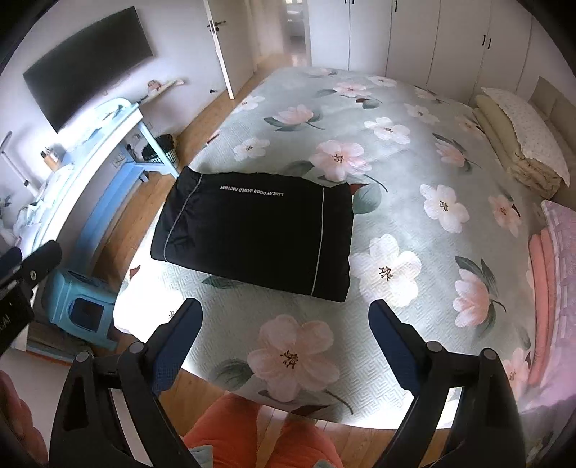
Where along the depth axis is the spot at pixel x=229, y=386, counting from the camera?
Answer: The camera is 48.2 cm from the spot at pixel x=229, y=386.
Tell me how far into the scene the spot at pixel x=140, y=295 sits, measured from the camera.
Answer: Looks like 59.1 cm.
Compute the depth of the spot at pixel x=346, y=422 in camera coordinates.
Answer: I'd say 40.9 cm.
What's the depth of the spot at pixel x=293, y=104 in this frame?
Answer: About 97.4 cm.
How far off is the spot at pixel x=293, y=104 from the spot at pixel x=346, y=422?
Answer: Just about 129.1 cm.
In this picture, how far from the camera is the spot at pixel x=367, y=270?
Answer: Looks like 59.5 cm.
